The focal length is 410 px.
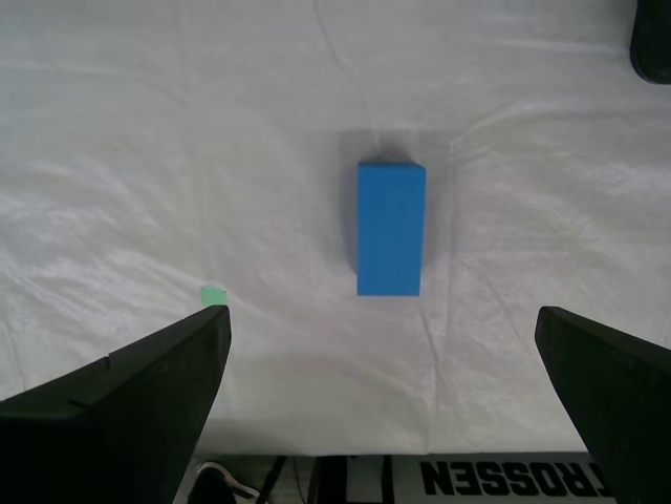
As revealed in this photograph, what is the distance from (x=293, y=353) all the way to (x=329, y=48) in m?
0.215

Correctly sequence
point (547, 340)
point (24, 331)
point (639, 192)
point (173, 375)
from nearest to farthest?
1. point (173, 375)
2. point (547, 340)
3. point (639, 192)
4. point (24, 331)

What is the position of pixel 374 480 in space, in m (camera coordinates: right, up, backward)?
(0.040, -0.294, -0.536)

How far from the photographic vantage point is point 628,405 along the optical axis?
7.6cm

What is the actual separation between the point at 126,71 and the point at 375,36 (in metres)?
0.157

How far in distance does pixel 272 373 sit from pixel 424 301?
0.132m

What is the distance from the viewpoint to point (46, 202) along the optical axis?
0.939 feet

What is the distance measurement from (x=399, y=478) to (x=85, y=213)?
483mm

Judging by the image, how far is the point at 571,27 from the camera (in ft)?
0.813

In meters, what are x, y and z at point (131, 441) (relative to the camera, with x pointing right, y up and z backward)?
(-0.034, -0.030, -0.066)

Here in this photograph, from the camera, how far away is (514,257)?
29.3 cm

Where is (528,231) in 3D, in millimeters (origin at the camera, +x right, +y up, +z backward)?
(129, 17, -287)

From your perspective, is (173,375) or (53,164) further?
(53,164)

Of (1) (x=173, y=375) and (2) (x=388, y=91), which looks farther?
(2) (x=388, y=91)

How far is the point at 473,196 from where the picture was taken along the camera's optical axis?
0.921ft

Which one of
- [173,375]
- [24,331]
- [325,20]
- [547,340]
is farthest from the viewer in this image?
[24,331]

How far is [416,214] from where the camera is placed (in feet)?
0.812

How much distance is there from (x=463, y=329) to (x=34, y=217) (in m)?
0.322

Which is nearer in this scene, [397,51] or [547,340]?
[547,340]

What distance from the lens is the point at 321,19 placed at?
242 millimetres

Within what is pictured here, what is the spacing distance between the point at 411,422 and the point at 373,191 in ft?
0.661

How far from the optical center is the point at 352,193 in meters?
0.281

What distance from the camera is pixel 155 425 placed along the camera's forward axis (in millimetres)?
72
